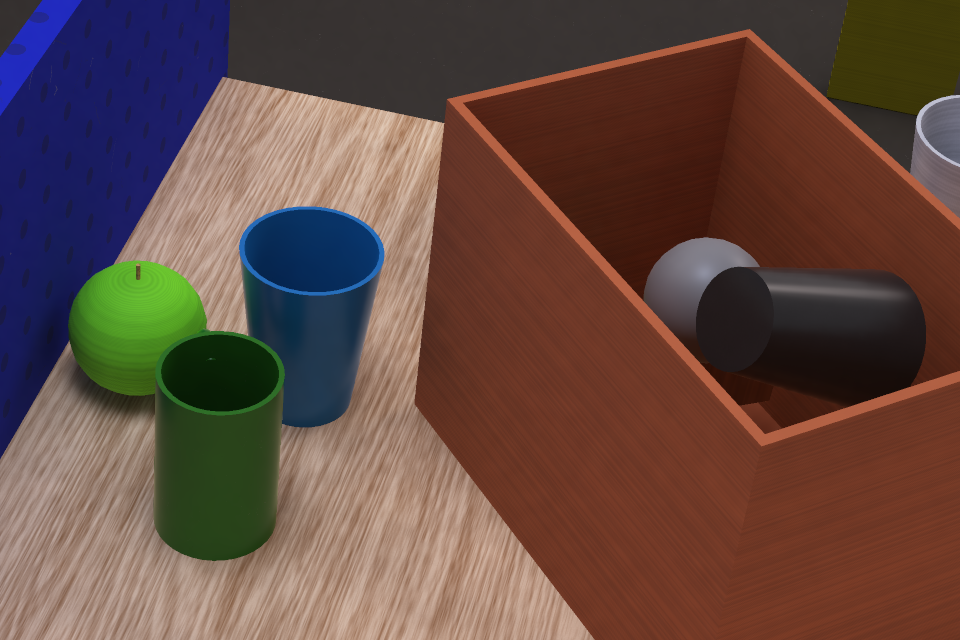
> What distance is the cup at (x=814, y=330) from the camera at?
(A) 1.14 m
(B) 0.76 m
(A) 1.14 m
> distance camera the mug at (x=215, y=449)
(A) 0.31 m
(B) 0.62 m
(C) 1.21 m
(C) 1.21 m
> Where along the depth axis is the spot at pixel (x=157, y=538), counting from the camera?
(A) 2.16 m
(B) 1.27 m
(B) 1.27 m
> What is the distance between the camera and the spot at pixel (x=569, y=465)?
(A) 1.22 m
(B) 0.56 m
(A) 1.22 m
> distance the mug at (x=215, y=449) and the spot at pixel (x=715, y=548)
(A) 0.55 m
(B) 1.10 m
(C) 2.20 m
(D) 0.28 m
(D) 0.28 m
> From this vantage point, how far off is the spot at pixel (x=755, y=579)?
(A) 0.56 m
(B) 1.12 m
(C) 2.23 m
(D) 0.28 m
(B) 1.12 m
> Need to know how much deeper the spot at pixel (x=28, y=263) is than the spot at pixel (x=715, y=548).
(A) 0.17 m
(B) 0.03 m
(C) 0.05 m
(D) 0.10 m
(A) 0.17 m
